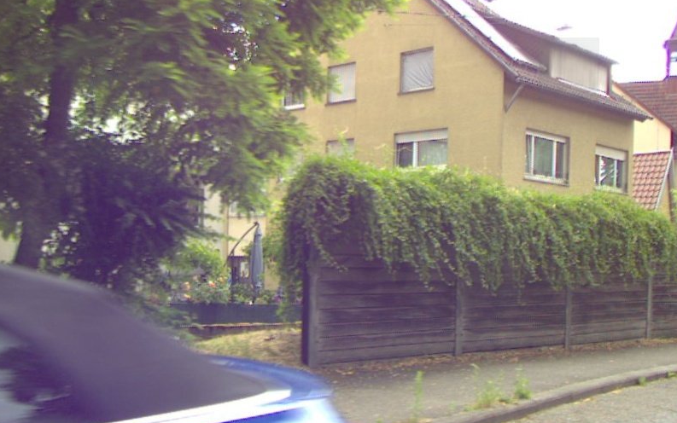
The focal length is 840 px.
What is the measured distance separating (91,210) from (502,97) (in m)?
19.7

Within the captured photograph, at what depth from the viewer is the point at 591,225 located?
49.5 feet

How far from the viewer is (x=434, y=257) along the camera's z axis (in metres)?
12.5

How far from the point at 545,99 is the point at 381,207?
18.9 meters

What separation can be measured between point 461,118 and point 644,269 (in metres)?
10.6

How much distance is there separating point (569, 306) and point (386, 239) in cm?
541

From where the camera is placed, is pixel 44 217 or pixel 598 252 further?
pixel 598 252

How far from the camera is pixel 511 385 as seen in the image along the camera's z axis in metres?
9.22

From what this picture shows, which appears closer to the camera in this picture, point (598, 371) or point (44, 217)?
point (44, 217)

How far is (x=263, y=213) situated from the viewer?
1117 centimetres

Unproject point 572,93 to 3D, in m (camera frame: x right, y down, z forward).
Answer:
(7.34, -3.62, 29.45)

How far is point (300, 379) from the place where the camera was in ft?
7.50

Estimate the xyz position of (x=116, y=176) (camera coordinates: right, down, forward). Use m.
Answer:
(-2.43, -0.38, 9.01)

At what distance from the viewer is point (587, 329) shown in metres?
15.8

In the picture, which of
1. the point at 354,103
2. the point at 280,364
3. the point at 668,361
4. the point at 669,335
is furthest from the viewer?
the point at 354,103

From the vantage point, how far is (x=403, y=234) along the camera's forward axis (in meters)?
11.5

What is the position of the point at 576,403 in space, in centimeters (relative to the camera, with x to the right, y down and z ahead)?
(247, 198, 943)

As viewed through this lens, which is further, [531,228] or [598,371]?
[531,228]

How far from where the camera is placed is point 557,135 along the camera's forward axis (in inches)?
1171

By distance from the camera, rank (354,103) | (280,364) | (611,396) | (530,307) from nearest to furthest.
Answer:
(280,364)
(611,396)
(530,307)
(354,103)

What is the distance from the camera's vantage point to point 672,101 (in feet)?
181

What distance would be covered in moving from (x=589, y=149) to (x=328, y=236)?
2291 centimetres

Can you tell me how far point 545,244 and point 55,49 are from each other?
32.8 ft
